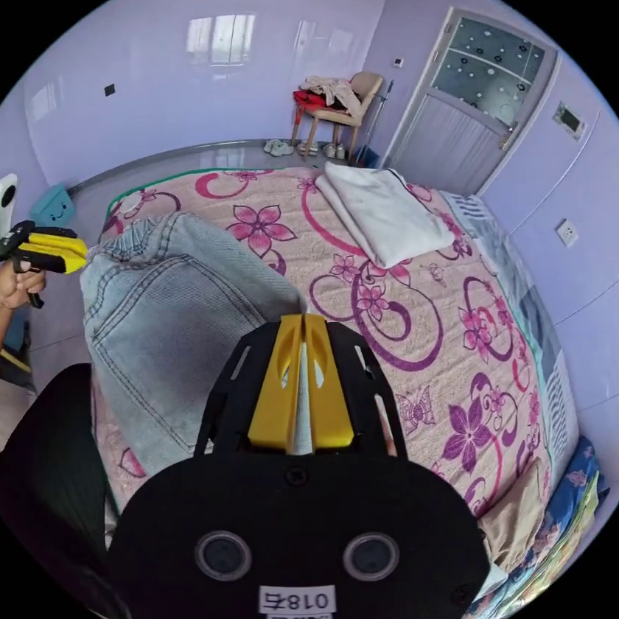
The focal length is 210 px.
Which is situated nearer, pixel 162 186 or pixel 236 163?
pixel 162 186

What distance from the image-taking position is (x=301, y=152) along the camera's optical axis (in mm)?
1612

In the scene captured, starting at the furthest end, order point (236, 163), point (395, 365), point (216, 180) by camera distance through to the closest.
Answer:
1. point (236, 163)
2. point (216, 180)
3. point (395, 365)

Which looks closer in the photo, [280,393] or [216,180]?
[280,393]

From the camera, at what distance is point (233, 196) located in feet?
1.173

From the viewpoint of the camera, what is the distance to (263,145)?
62.33 inches

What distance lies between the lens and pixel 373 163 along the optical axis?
1.478 metres

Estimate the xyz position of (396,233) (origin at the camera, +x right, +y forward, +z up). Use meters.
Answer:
(0.169, 0.371, 0.148)

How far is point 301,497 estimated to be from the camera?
0.125 ft

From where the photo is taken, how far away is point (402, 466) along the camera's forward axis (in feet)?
0.145

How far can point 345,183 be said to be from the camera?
38.8 cm

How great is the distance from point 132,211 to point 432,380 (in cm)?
62.7

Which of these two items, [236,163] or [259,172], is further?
[236,163]

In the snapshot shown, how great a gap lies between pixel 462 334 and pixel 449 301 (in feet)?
0.247

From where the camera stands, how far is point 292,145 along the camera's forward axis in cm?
160.2

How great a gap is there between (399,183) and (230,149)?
1.787 metres

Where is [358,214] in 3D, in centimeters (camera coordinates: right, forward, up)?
(9.5, 37.5, 18.2)

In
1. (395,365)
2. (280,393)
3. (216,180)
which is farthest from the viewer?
(216,180)

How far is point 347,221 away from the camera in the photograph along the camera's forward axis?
38.8 cm

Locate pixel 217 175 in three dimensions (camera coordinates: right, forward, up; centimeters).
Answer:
(-19.6, 37.1, 29.2)

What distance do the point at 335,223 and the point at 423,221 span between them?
0.717ft

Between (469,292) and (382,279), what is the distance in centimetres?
26.9

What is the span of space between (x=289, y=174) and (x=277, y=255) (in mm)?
249
